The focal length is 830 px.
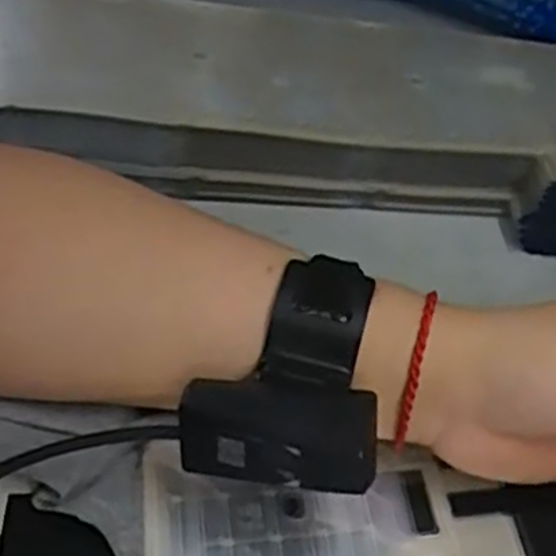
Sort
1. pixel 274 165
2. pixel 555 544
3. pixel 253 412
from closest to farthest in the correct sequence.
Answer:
pixel 253 412 → pixel 274 165 → pixel 555 544

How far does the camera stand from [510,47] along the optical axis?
1.683ft

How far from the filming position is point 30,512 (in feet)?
1.09

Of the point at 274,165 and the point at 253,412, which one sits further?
the point at 274,165

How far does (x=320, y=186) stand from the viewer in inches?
18.07

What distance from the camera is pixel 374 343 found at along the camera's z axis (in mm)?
320

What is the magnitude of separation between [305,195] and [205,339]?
163 millimetres

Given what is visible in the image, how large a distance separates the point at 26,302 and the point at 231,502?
0.373ft

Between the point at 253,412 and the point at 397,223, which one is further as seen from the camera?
the point at 397,223

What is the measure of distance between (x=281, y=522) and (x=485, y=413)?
0.10 metres

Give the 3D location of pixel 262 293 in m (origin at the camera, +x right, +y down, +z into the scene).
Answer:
(-0.006, 0.006, 0.326)

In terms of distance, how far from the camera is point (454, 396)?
0.31 meters

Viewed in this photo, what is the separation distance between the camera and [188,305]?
0.32 m

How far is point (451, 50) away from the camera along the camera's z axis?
49.2 centimetres

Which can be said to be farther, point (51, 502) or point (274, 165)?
point (274, 165)

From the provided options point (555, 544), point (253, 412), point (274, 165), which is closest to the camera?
point (253, 412)

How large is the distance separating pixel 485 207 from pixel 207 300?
0.713 feet

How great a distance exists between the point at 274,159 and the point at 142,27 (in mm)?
114

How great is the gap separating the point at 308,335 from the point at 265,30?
0.24m

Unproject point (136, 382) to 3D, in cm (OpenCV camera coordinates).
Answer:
(-5.5, 4.0, 33.1)

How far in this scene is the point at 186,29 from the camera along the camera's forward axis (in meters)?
0.48

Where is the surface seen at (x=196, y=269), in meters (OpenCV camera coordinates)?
(-0.032, -0.004, 0.325)

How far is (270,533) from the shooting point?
33.7 cm
